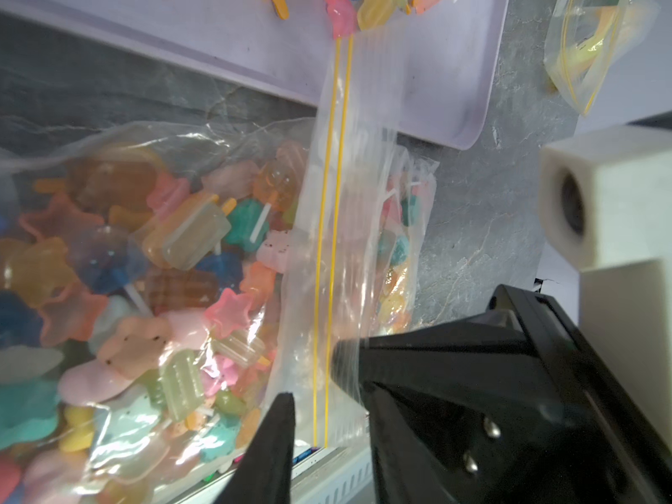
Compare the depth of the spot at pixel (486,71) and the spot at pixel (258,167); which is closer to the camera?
the spot at pixel (258,167)

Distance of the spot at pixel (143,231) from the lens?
Looks like 9.6 cm.

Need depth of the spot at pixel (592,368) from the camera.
10.1 cm from the camera.

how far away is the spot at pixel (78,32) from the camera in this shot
I'd estimate 8.2 cm.

